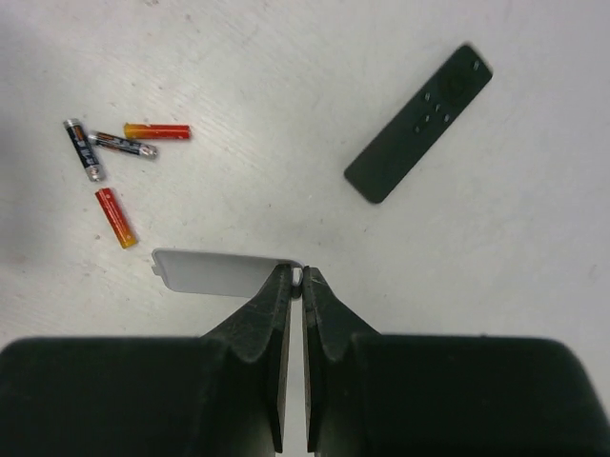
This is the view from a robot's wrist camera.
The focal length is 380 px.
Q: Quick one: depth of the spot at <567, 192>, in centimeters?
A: Roughly 34.4 centimeters.
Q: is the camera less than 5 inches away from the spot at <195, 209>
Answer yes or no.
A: No
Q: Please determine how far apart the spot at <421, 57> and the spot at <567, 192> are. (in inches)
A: 7.4 inches
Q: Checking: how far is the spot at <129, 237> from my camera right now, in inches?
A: Looks like 10.2 inches.
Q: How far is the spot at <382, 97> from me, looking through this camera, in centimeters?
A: About 30.0 centimeters.
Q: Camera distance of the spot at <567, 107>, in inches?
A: Roughly 13.3 inches.
